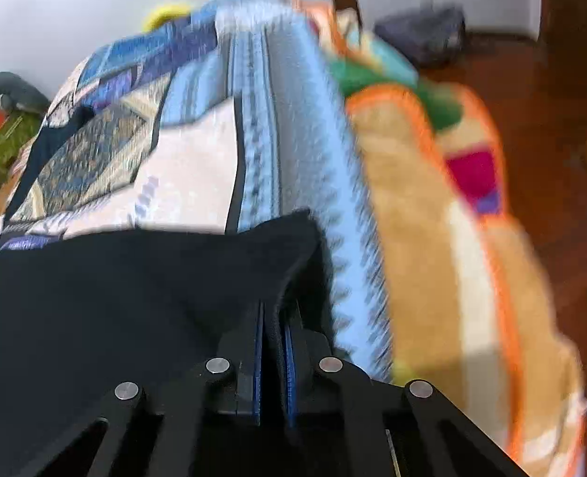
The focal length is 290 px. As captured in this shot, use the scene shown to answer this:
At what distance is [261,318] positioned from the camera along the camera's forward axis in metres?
0.106

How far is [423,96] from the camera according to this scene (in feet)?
0.727

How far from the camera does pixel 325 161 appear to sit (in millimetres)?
210

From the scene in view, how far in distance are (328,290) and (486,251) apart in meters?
0.109

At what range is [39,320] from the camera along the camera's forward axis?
13.8 centimetres

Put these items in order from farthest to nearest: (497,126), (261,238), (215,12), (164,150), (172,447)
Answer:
1. (497,126)
2. (215,12)
3. (164,150)
4. (261,238)
5. (172,447)

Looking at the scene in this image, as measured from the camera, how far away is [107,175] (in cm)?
27.0

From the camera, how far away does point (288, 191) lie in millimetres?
209

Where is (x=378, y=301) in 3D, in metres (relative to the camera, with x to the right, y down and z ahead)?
(0.048, 0.035, 0.155)

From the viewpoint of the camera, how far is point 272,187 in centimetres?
21.6

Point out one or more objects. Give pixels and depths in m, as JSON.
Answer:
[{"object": "pants", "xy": [112, 303], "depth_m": 0.149}, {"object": "orange-trimmed blanket", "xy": [432, 228], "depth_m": 0.170}]

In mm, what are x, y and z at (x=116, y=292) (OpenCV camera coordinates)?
(-109, 34, 154)

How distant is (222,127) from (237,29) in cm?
21.3

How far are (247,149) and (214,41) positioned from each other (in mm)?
251

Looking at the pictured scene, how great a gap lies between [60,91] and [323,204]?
0.809 m

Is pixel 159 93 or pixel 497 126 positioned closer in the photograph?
pixel 159 93

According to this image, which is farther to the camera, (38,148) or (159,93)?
(38,148)

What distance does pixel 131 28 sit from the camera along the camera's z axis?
957mm
